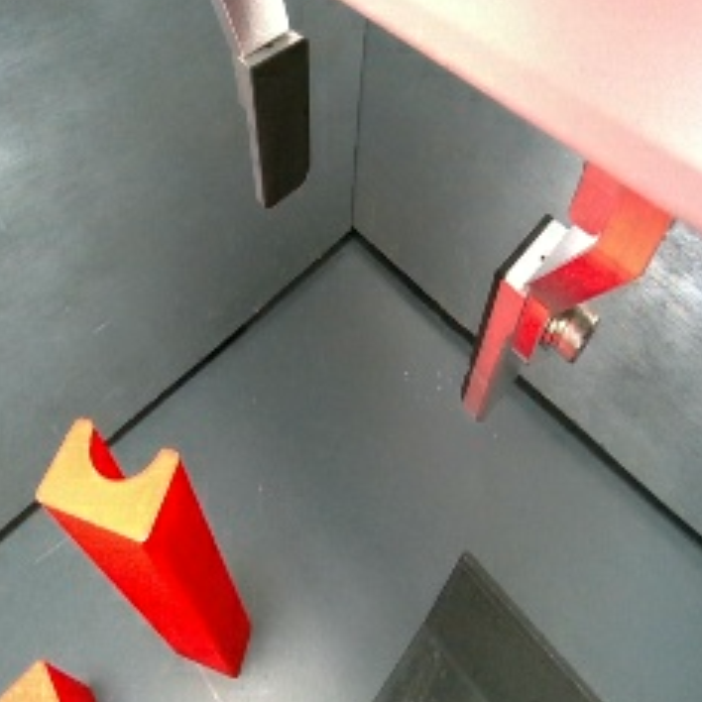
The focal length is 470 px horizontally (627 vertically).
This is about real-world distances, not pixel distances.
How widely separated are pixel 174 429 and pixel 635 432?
1.006 ft

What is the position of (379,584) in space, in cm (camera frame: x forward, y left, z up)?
(27.4, -1.7, -10.4)

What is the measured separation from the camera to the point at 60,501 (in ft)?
0.456

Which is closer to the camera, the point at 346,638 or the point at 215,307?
the point at 346,638

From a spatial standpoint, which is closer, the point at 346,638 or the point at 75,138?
the point at 346,638

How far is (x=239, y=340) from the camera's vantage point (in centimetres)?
36.1

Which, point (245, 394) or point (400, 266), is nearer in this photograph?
point (245, 394)

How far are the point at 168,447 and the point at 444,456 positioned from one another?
0.619 ft

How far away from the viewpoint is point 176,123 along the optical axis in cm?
31.9

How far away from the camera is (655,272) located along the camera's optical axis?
0.900ft

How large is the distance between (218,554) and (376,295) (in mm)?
231

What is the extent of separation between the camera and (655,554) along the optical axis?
286mm

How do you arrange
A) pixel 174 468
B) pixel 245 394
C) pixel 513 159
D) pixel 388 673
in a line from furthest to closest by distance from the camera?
pixel 245 394 → pixel 513 159 → pixel 388 673 → pixel 174 468

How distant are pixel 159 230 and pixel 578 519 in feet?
1.034

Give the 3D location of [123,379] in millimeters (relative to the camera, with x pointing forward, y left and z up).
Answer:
(317, 157, -15)

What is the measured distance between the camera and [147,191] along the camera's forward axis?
1.039 ft

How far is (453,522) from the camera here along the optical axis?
0.964 feet

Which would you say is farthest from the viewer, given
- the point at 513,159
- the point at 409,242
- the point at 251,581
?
the point at 409,242

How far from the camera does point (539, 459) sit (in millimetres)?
316

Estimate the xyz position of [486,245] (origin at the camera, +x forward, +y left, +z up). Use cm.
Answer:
(33.9, -9.7, 5.7)

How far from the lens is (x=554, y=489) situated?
306mm

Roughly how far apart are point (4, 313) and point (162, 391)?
0.103m

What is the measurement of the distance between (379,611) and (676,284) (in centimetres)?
22.2
